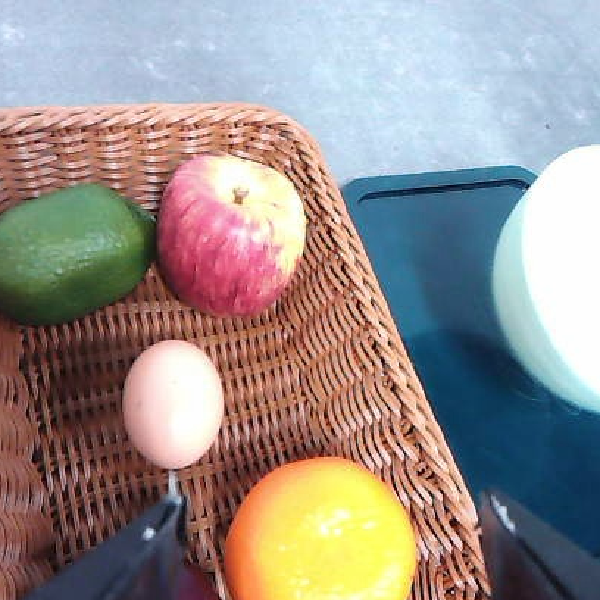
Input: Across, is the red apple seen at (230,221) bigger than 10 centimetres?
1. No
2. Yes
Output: 1.
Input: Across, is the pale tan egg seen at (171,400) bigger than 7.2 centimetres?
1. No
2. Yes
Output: 1.
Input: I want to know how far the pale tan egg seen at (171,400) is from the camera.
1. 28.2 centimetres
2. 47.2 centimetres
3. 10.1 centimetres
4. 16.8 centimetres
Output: 1.
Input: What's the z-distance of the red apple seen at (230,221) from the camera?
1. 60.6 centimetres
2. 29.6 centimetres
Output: 2.
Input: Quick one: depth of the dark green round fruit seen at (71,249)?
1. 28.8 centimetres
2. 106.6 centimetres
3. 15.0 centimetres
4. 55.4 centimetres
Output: 1.
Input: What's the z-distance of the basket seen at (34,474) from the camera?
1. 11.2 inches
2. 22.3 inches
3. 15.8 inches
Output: 1.
